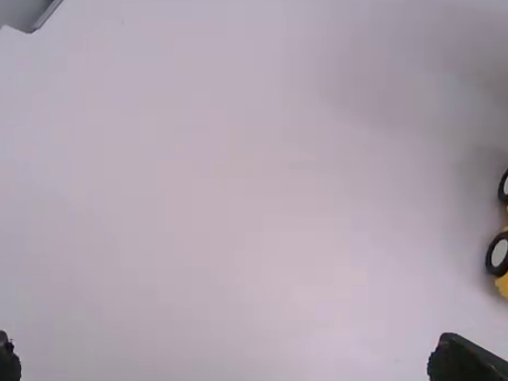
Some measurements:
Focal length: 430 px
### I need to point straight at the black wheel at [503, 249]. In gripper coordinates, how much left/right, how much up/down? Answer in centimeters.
right: 16.2 cm, then down: 6.0 cm

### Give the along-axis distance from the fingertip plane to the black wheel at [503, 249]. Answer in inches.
~5.4 in

